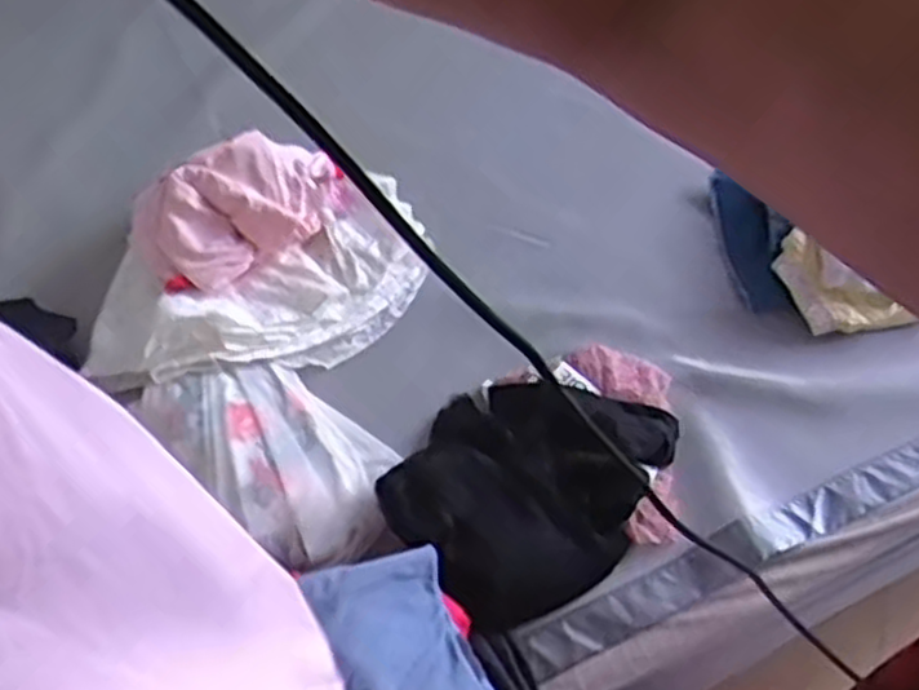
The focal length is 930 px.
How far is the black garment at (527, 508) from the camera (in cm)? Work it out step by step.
Edge pixels: (444, 593), (661, 408)
Physical span ≈ 31.9 cm
Apparent span = √((661 − 444)² + (593 − 408)²) = 285 px
Depth = focal length × physical span / apparent span = 930 × 31.9 / 285 = 104.1 cm
